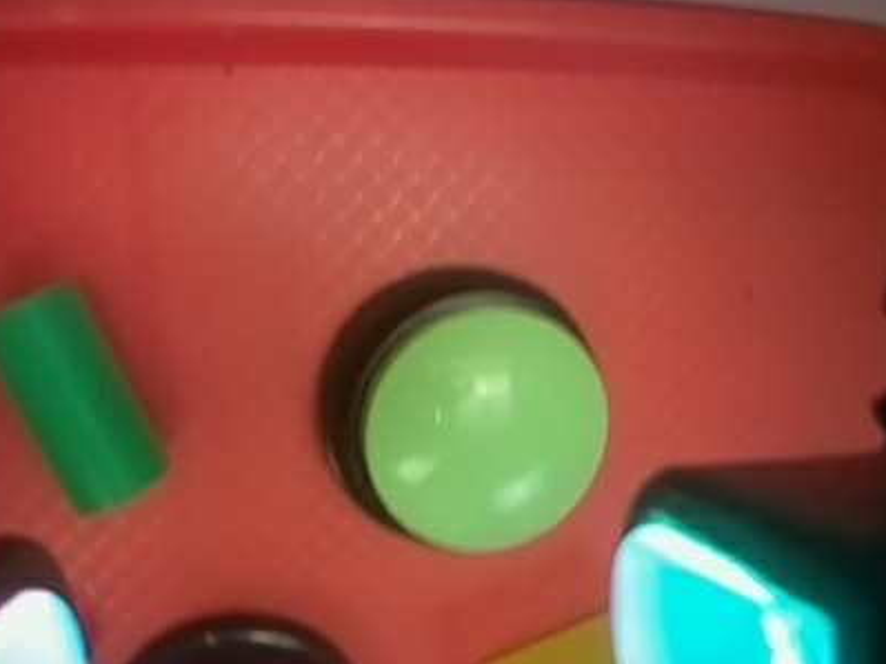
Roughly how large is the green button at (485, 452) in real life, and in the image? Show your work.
True span ~ 6.9 cm
Edges: (485, 307), (485, 551)
Apparent span = 551 - 307 = 244 px
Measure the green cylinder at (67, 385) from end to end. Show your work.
True span ~ 5.8 cm
Edges: (22, 301), (129, 500)
Apparent span = sqrt((129 - 22)**2 + (500 - 301)**2) = 226 px
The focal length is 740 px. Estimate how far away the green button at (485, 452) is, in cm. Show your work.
Depth = focal length * true span / apparent span = 740 * 6.9 / 244 = 20.9 cm
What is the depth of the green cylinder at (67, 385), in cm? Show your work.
Depth = focal length * true span / apparent span = 740 * 5.8 / 226 = 19.0 cm
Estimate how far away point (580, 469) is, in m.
0.20
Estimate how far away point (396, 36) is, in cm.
20.2
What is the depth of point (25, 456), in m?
0.21
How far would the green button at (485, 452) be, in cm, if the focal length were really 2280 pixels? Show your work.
Depth = focal length * true span / apparent span = 2280 * 6.9 / 244 = 64.5 cm
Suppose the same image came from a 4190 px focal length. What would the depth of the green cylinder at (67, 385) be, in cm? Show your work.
Depth = focal length * true span / apparent span = 4190 * 5.8 / 226 = 107.5 cm
